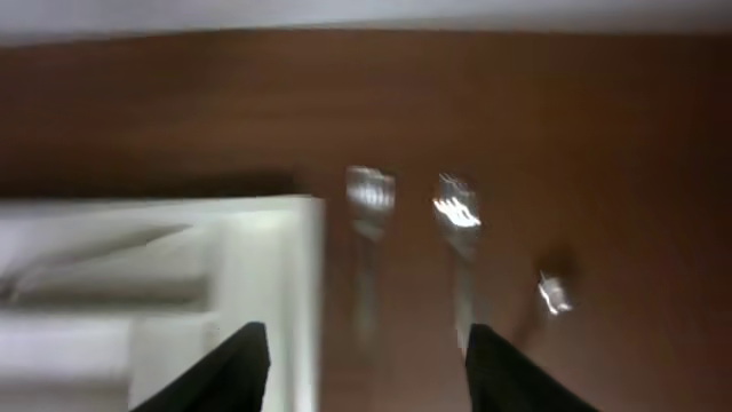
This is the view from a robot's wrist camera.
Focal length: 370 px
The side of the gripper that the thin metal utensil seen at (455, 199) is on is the right.
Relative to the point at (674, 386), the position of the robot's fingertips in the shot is higher.
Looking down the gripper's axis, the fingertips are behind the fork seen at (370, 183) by 311 mm.
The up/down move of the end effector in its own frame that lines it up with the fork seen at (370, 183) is 78 mm down.
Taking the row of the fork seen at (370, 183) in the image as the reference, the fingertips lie below it.
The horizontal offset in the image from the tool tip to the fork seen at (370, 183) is 6 mm to the right.
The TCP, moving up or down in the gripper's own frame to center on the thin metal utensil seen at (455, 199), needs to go 90 mm down.
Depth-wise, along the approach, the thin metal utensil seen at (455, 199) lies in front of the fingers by 296 mm.
